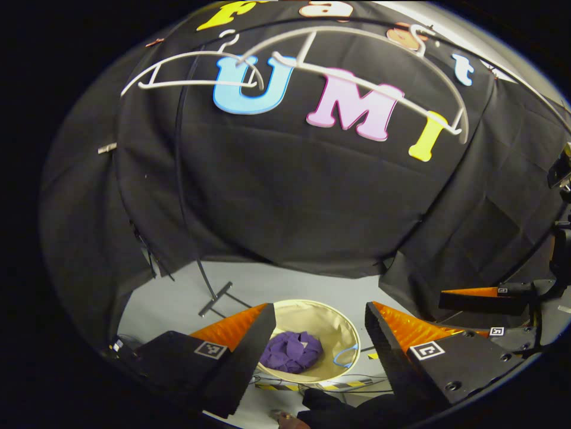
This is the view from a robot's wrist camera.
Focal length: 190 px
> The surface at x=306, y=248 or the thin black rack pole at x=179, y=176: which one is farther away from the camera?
the surface at x=306, y=248
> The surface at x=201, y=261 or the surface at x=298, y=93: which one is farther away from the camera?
the surface at x=201, y=261
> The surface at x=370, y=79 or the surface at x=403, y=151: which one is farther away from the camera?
the surface at x=403, y=151
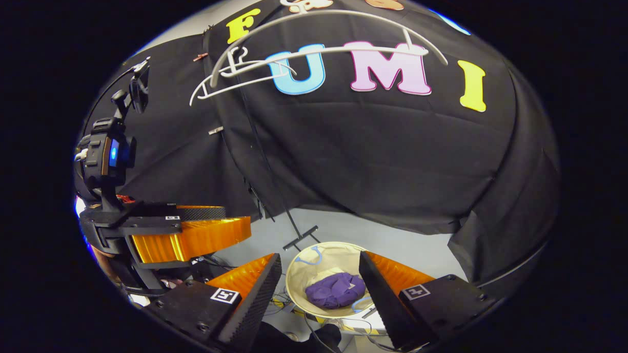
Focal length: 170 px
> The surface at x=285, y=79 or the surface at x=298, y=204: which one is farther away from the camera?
the surface at x=298, y=204
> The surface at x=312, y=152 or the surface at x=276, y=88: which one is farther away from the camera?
the surface at x=312, y=152
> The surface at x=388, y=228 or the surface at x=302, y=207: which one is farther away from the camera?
the surface at x=302, y=207
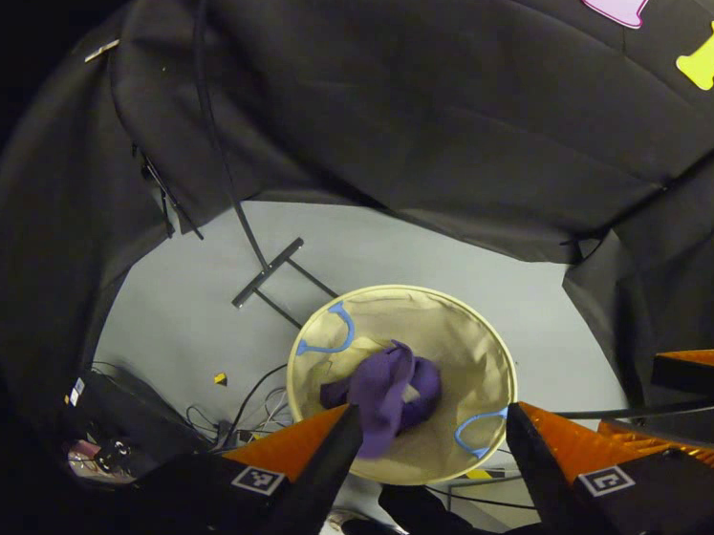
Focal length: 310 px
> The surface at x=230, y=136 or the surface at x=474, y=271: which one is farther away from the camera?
the surface at x=474, y=271
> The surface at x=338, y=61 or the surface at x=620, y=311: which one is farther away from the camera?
the surface at x=620, y=311
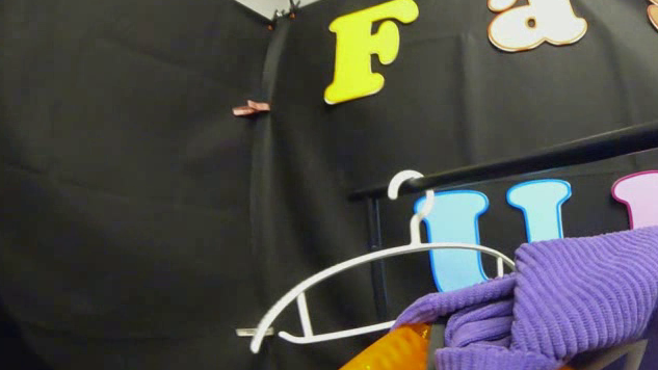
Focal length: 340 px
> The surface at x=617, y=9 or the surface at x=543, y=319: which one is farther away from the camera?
the surface at x=617, y=9
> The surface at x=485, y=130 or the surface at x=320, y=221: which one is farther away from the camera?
the surface at x=320, y=221
